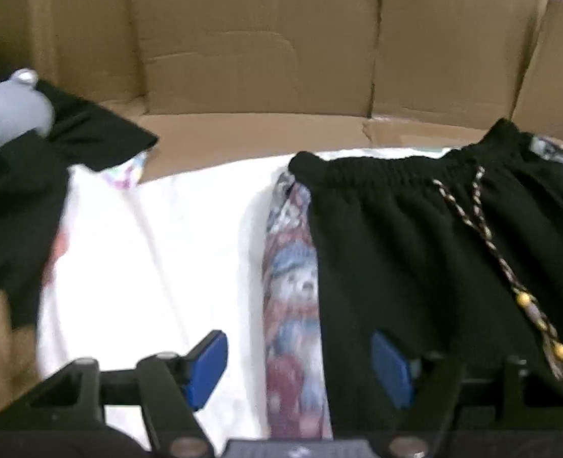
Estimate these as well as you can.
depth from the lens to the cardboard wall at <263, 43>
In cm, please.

42.3

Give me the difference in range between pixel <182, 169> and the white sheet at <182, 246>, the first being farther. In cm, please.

10.6

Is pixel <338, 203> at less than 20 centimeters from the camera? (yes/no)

no

